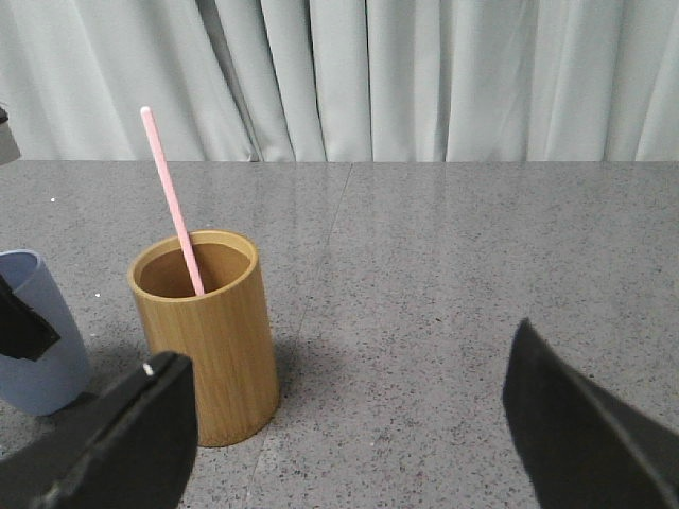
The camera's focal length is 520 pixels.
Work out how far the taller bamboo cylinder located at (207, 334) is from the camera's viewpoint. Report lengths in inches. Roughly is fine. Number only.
12
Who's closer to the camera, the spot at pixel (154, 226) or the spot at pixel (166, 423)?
spot at pixel (166, 423)
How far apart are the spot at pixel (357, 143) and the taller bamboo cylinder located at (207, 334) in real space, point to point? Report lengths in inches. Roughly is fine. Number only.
20
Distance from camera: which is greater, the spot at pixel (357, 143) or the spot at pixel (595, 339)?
spot at pixel (357, 143)
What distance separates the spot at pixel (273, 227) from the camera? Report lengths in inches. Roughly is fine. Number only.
25
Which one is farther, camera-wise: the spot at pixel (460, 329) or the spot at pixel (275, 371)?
spot at pixel (460, 329)
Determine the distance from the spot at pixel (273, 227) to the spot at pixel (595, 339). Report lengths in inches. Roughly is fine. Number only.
14
